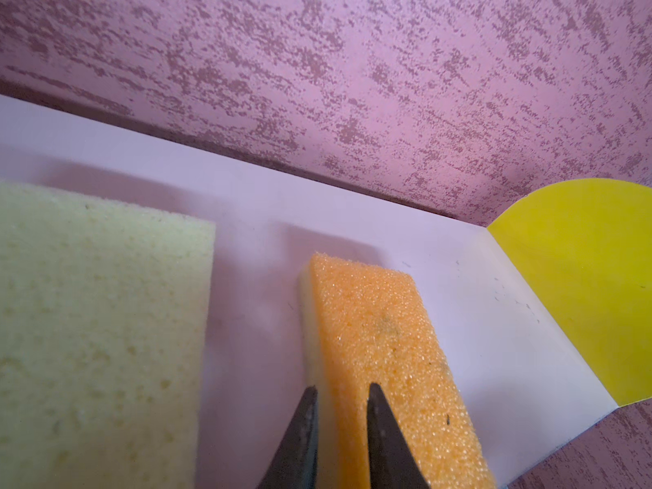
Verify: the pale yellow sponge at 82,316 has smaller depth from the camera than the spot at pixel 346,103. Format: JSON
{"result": true}
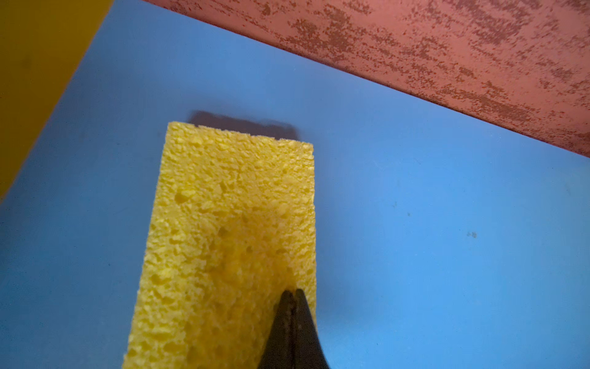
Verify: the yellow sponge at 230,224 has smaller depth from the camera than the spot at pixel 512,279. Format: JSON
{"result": true}
